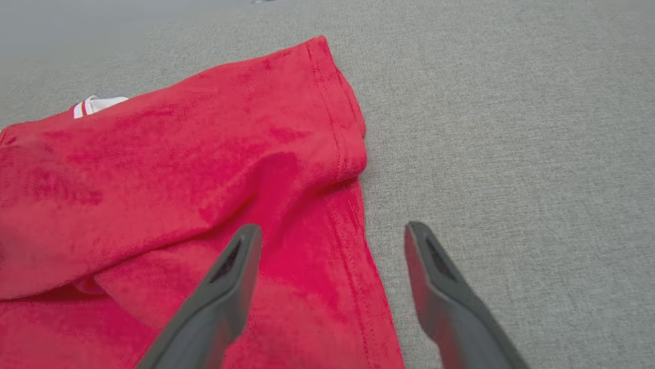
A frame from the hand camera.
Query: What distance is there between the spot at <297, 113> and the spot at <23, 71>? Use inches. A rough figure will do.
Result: 14
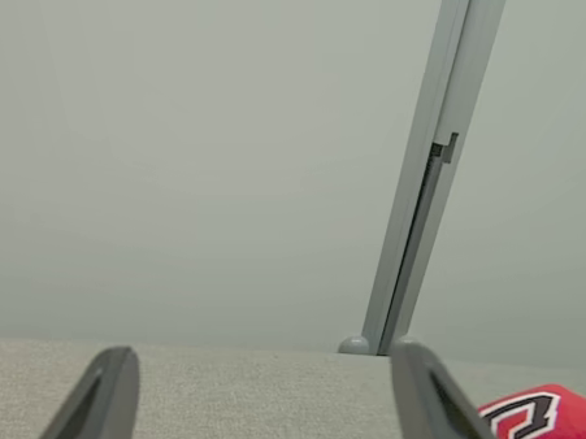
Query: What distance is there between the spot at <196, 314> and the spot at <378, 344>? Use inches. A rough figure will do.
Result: 9
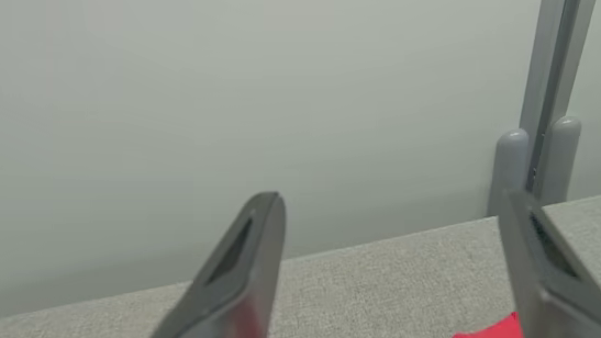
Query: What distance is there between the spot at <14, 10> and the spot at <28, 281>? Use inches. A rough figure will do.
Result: 12
